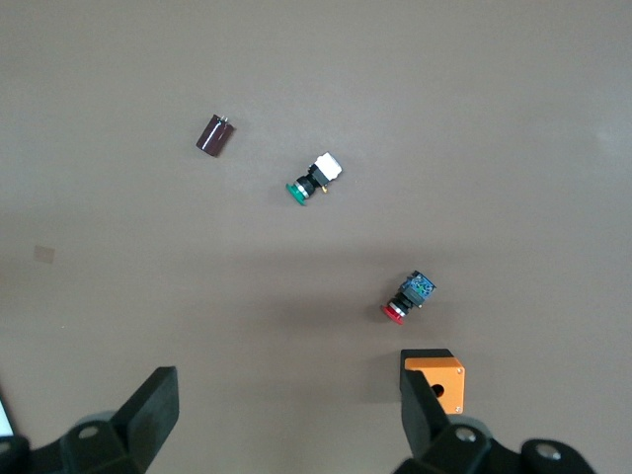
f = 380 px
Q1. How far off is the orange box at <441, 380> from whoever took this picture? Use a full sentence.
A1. In this image, the depth of the orange box at <441, 380> is roughly 53.8 cm.

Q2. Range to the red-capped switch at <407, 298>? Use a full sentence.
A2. The red-capped switch at <407, 298> appears at a camera distance of 56.0 cm.

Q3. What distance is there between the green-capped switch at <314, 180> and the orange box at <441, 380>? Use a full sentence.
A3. The 3D distance between the green-capped switch at <314, 180> and the orange box at <441, 380> comes to 33.5 cm.

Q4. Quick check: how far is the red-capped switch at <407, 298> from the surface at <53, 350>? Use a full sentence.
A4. The 3D distance between the red-capped switch at <407, 298> and the surface at <53, 350> comes to 55.2 cm.

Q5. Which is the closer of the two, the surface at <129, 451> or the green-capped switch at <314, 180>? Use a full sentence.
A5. For the surface at <129, 451> versus the green-capped switch at <314, 180>, closer to the camera is the surface at <129, 451>.

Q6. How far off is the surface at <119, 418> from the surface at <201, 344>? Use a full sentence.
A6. The segment joining the surface at <201, 344> and the surface at <119, 418> has a length of 50.5 cm.

